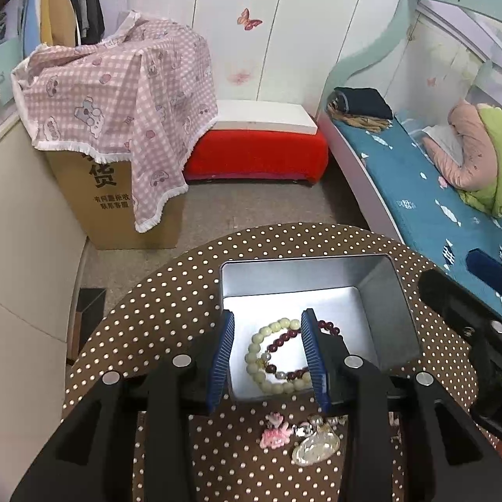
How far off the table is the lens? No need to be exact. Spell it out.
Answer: two hundred sixteen millimetres
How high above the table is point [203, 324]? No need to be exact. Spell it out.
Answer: zero millimetres
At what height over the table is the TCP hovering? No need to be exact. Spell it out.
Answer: eighty-nine millimetres
